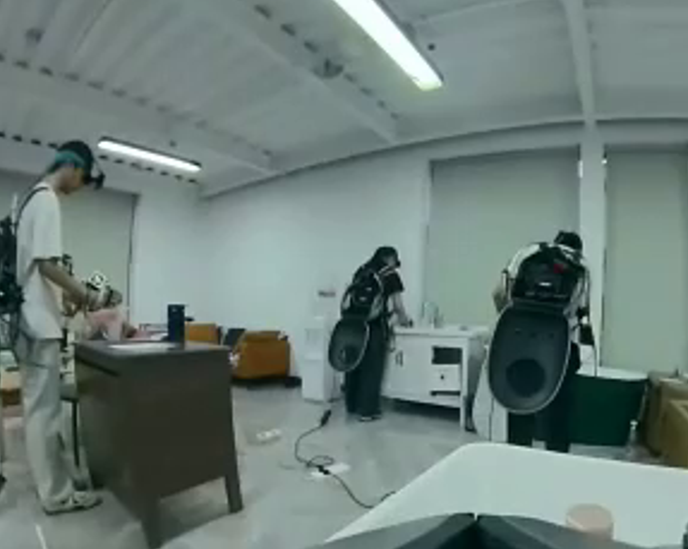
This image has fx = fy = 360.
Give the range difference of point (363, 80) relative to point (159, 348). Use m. 1.67 meters.
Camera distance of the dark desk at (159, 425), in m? Approximately 1.36 meters.
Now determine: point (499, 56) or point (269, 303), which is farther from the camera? Point (269, 303), I'd say.
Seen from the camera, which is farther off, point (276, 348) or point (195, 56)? Looks like point (276, 348).
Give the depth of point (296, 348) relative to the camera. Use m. It's about 4.87 meters away.
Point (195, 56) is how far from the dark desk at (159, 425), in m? Roughly 2.91 meters.
